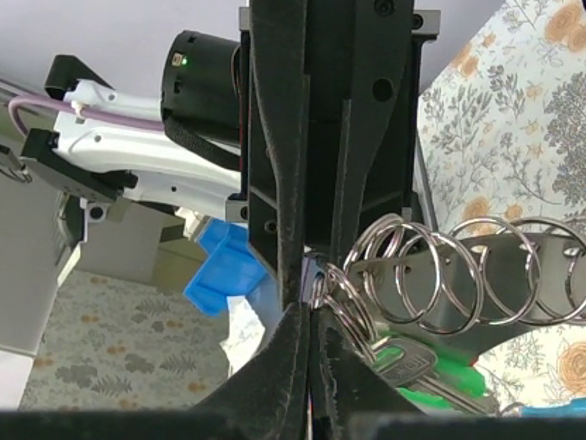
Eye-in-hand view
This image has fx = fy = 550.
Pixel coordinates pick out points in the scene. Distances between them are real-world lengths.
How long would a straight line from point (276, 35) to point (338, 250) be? Around 8.5 cm.
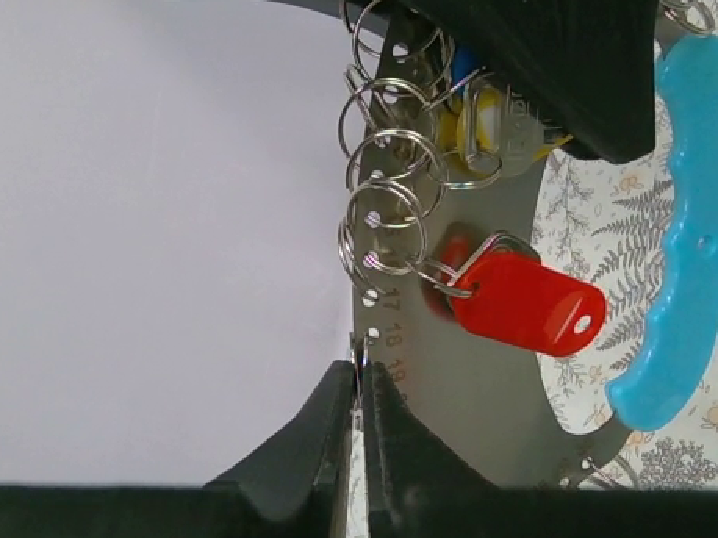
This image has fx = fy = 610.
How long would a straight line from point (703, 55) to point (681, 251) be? Around 5.4 cm.
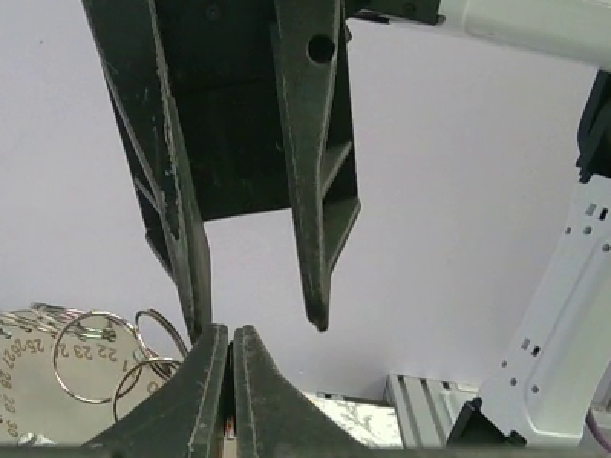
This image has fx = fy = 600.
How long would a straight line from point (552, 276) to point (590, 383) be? Around 7.9 cm.
